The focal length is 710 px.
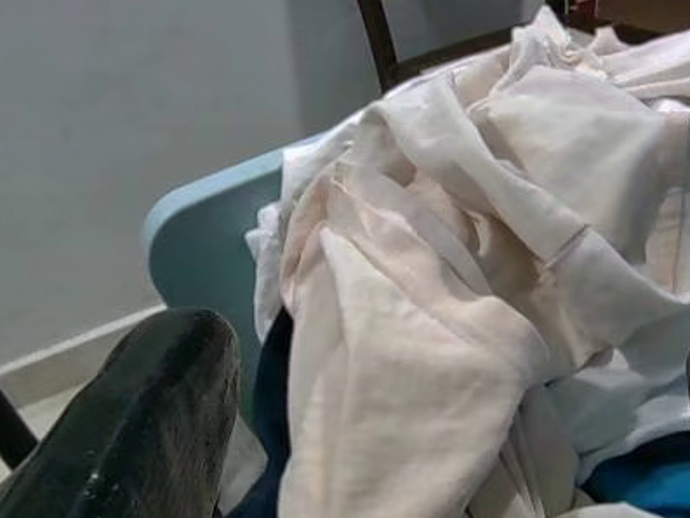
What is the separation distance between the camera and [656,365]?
0.20 m

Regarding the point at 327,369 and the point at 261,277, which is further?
the point at 261,277

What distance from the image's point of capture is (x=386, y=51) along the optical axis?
1136 mm

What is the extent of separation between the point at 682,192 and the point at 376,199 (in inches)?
3.73

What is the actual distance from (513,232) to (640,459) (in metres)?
0.08

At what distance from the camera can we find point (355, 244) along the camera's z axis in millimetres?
223

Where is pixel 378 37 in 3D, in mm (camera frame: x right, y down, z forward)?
(55, -346, 1125)

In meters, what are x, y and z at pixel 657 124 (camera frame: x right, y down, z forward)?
(0.093, -0.040, 0.203)

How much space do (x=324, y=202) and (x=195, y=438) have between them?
0.18 metres

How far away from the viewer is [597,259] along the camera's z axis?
190 millimetres

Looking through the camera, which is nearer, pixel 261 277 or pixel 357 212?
pixel 357 212

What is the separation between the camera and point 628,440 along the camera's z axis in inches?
7.97

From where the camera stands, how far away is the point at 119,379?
0.08 m

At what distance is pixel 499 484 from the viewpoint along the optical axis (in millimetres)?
187

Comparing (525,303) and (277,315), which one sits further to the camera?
(277,315)

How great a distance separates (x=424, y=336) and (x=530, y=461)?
50mm

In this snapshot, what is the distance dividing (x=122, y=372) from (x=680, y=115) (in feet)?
0.59

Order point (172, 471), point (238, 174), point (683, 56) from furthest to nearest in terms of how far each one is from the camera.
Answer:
1. point (238, 174)
2. point (683, 56)
3. point (172, 471)

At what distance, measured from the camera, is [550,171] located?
0.21 m

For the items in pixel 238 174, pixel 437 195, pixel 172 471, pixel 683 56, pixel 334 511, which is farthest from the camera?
pixel 238 174

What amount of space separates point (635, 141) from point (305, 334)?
0.12 metres

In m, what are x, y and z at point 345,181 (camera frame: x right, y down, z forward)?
(0.001, -0.026, 0.248)

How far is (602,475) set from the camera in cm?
20.7
